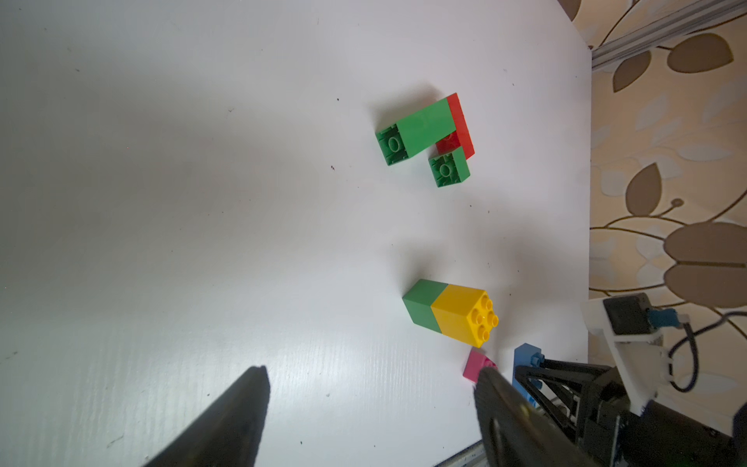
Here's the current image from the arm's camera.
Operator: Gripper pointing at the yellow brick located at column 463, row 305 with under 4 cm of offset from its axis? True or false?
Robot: False.
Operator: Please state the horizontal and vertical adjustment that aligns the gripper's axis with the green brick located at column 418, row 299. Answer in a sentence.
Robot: To line the gripper up with the green brick located at column 418, row 299 in its own frame, it should move 4.4 cm to the right and 7.5 cm down.
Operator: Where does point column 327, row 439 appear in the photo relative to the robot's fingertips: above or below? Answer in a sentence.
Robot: Point column 327, row 439 appears below the robot's fingertips in the photo.
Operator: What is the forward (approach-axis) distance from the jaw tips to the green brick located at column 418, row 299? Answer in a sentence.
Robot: The along-axis distance from the fingertips to the green brick located at column 418, row 299 works out to 13.1 cm.
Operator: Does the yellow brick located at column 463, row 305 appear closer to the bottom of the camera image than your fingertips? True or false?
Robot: False.
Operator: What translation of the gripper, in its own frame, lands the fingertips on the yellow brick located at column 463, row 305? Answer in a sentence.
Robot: Using the gripper's own axes, the move from the fingertips to the yellow brick located at column 463, row 305 is 7.4 cm to the right, 5.7 cm down and 10.3 cm forward.
